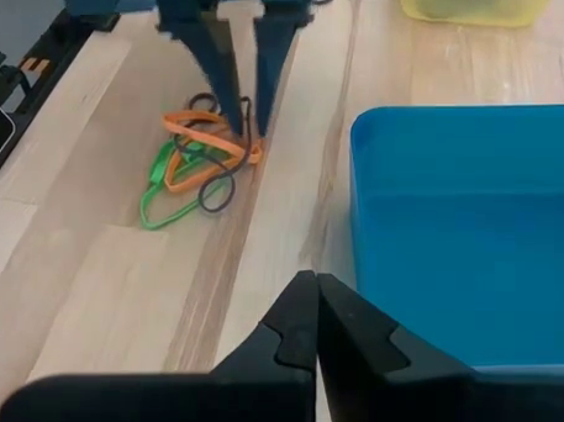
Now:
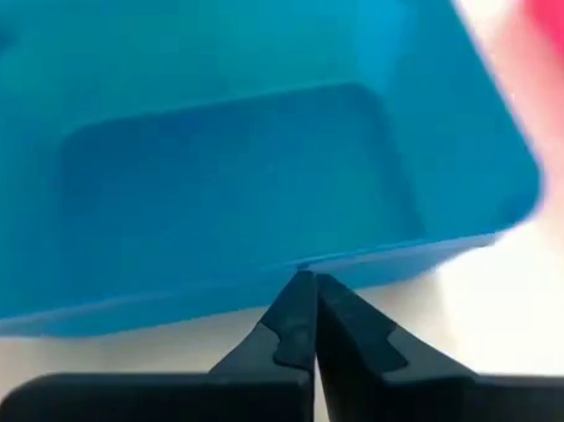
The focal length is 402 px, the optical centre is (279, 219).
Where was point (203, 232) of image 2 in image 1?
[483, 265]
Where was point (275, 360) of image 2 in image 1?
on the gripper
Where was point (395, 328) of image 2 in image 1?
on the gripper
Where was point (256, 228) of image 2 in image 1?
[526, 275]
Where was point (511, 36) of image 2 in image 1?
out of view
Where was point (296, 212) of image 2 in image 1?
[561, 274]
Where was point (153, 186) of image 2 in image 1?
[446, 219]
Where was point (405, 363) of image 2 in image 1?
on the gripper
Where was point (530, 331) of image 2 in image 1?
out of view
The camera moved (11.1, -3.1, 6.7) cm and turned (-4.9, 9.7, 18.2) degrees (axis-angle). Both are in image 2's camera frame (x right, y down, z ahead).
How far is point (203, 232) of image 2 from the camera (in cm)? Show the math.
In image 1: (483, 265)
Lens distortion: small
Without the rotation = (483, 265) rotated by (4.9, -9.7, -18.2) degrees = (403, 178)
Parallax in x = 403 - 203 = 200 px
Pixels from centre = 403 - 279 = 124 px
Depth = (focal length * move right - pixels from centre * move ahead) / parallax = (402 * 11.1 - 124 * 6.7) / 200 = (4462.2 - 830.8) / 200 = 3631.4 / 200 = 18.2 cm
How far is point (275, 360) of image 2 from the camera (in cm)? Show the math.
In image 1: it moves with the camera, so can't triangulate
Depth ~ 6.1 cm
